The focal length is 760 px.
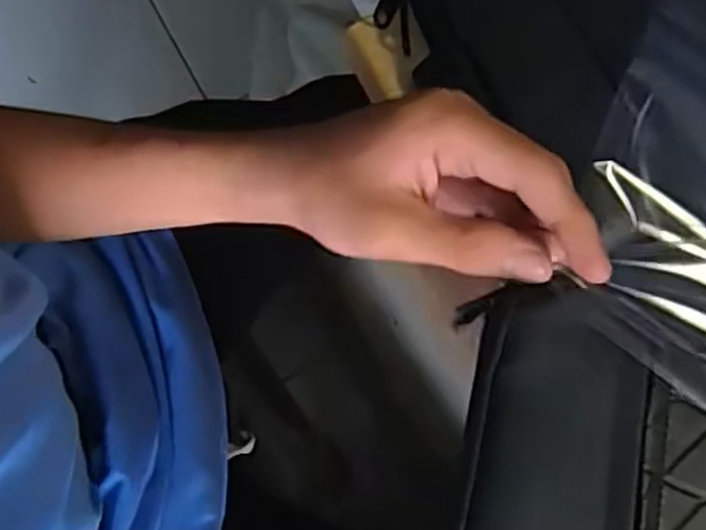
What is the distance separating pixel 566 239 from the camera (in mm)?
270

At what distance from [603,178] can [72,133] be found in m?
0.239

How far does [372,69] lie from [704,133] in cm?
15.0

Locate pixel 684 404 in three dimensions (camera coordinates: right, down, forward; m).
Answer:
(0.116, 0.048, 0.291)

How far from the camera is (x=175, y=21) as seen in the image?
4.058 ft

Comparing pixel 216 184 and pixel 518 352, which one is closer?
pixel 518 352

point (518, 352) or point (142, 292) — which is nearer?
point (518, 352)

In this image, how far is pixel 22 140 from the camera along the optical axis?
0.352 m

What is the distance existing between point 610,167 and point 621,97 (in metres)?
0.035

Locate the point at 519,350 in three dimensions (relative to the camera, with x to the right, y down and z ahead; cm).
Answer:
(5.6, 2.8, 27.3)

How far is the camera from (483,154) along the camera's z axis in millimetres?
274

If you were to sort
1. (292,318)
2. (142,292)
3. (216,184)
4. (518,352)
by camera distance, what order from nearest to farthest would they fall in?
(518,352)
(216,184)
(142,292)
(292,318)

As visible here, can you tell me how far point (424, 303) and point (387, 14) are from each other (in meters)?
0.363

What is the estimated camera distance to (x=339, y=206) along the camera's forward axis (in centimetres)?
29.2

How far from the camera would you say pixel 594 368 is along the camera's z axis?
0.275 m

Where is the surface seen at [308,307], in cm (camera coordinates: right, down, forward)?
(-5.4, 4.7, 89.6)

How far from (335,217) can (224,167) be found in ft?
0.195

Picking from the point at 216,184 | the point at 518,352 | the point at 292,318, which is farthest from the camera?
the point at 292,318

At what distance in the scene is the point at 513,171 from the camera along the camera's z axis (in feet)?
0.893

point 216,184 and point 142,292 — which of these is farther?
point 142,292

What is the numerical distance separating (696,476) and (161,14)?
3.803ft

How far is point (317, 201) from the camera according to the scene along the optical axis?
0.298m

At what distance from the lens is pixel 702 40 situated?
35.0 cm
